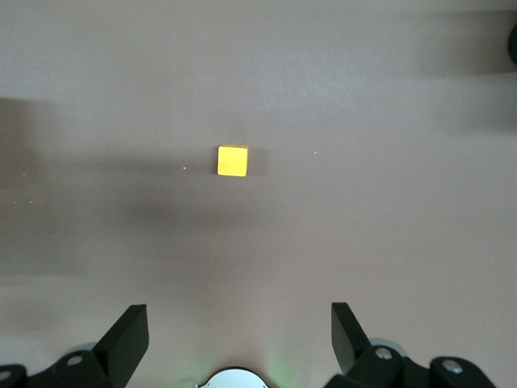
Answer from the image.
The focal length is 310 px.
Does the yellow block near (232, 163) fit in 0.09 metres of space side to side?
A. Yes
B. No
A
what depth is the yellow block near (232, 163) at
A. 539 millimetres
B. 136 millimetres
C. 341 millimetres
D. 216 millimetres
A
